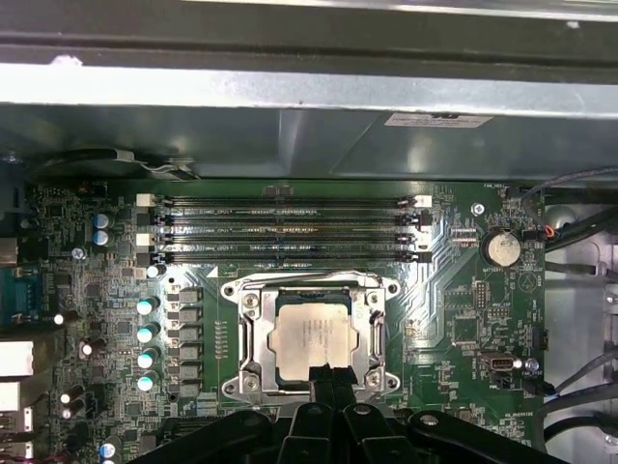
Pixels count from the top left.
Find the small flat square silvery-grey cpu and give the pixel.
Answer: <311, 340>
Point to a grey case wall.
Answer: <289, 134>
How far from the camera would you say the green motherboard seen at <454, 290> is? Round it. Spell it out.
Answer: Twenty-three centimetres.
